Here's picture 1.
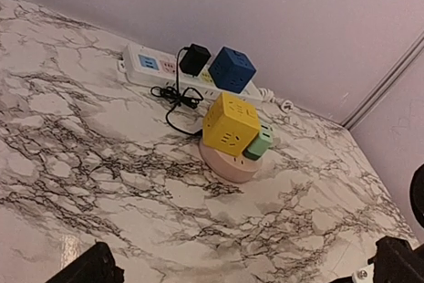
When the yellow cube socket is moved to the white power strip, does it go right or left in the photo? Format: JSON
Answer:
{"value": "left"}
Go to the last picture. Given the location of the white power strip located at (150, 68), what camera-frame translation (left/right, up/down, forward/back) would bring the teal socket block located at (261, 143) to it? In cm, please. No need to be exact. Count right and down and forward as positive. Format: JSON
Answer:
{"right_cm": -18, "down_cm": -12, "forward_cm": 4}
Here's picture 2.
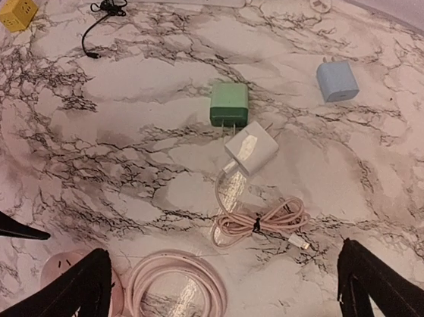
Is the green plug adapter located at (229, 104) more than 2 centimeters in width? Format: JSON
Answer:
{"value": true}
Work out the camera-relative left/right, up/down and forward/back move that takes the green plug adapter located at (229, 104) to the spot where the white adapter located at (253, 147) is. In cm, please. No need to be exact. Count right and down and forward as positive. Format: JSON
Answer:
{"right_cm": 2, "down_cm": 4, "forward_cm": -2}
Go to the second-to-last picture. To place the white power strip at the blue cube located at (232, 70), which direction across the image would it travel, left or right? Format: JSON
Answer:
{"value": "right"}
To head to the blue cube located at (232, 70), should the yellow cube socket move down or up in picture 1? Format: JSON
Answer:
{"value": "up"}
